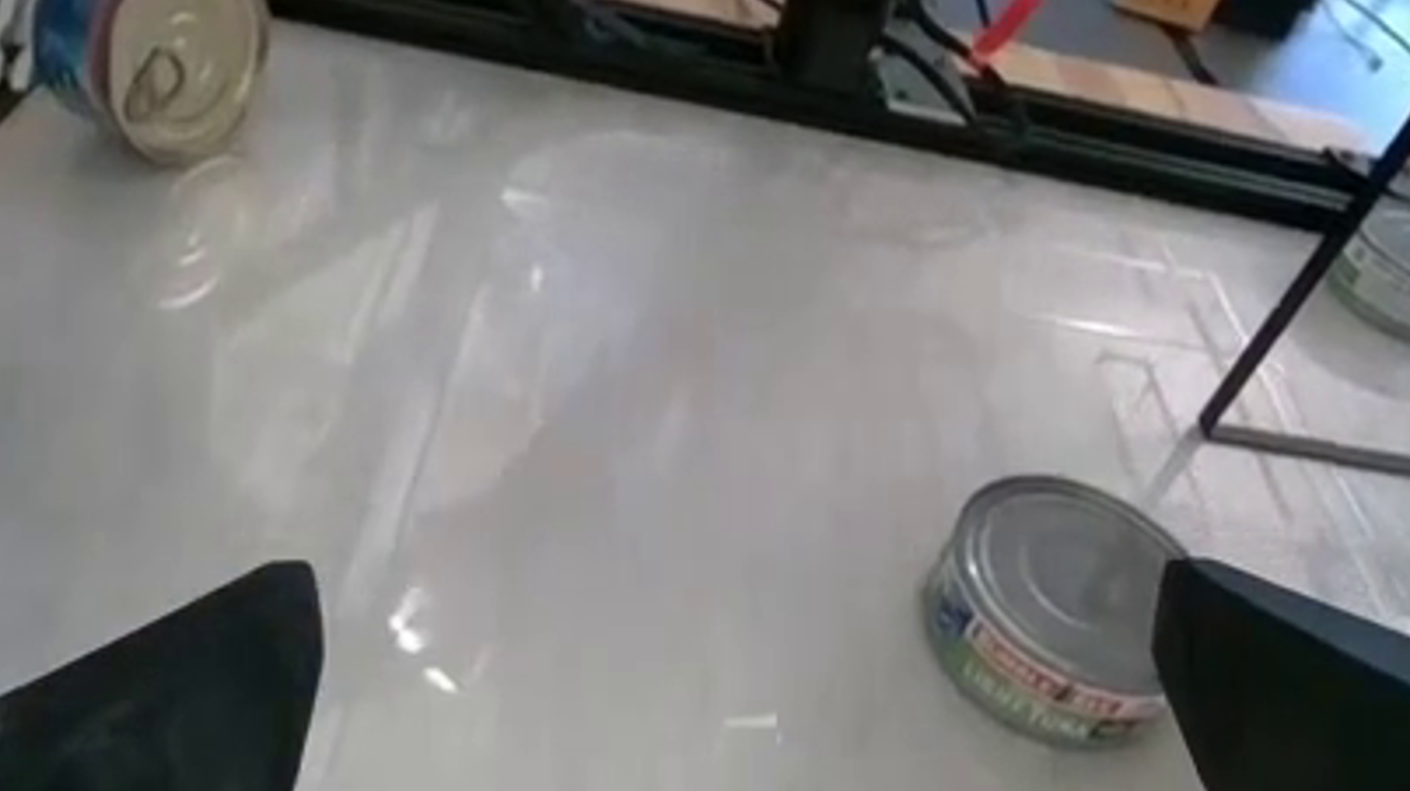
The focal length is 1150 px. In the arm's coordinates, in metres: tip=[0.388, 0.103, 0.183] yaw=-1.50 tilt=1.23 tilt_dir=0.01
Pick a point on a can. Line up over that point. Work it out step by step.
Can: at (148, 8)
Spot straight below the gripper: below the picture
Gap right in the picture ≈ -0.196 m
Gap up in the picture ≈ 0.372 m
Picture right, in the arm's axes = (cos(yaw), sin(yaw)) = (cos(-1.50), sin(-1.50)) = (0.071, -0.997)
Picture up, in the arm's axes = (-sin(yaw), cos(yaw)) = (0.997, 0.071)
Move = gap right × picture right + gap up × picture up = -0.196 × (0.071, -0.997) + 0.372 × (0.997, 0.071) = (0.357, 0.222) m
Target = tip + move = (0.388, 0.103) + (0.357, 0.222) = (0.745, 0.325) m
Length of the move = √(0.357² + 0.222²) = 0.420 m
Lined up to begin with (within 0.02 m)? 0.420 ≥ 0.02, so no
